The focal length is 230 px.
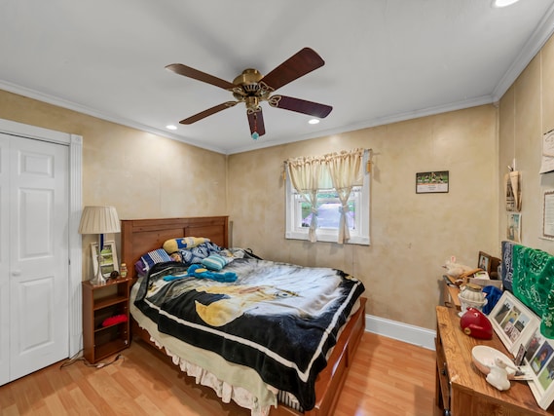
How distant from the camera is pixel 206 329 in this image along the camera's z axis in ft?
5.79

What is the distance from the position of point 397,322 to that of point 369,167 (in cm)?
191

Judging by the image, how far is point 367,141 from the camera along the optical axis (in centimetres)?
302

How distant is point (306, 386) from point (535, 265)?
1.40 metres

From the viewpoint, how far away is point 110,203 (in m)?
2.59

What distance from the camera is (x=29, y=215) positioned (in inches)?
80.5

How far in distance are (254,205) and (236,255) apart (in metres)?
0.97

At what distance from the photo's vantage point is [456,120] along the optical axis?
2.58m

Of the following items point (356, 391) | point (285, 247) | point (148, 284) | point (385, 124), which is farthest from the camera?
point (285, 247)

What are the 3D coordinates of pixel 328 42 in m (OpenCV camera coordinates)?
(0.34, -1.10, 1.56)

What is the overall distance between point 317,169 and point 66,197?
2.96m

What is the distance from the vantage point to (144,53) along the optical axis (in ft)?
5.21

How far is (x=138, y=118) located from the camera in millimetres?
2674

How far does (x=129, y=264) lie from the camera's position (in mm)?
2675

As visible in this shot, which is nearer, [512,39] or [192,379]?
[512,39]

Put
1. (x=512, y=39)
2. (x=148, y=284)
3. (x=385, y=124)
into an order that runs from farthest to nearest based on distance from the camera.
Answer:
(x=385, y=124)
(x=148, y=284)
(x=512, y=39)

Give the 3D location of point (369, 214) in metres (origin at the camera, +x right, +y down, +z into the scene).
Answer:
(1.16, 0.09, 3.01)

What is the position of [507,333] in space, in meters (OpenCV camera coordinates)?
(1.25, 0.68, 1.33)

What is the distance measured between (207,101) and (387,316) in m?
3.22

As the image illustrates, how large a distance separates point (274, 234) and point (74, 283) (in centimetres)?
253

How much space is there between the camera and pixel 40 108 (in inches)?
82.5

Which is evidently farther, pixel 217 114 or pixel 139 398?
pixel 217 114

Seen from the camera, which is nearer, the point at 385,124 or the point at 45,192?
the point at 45,192
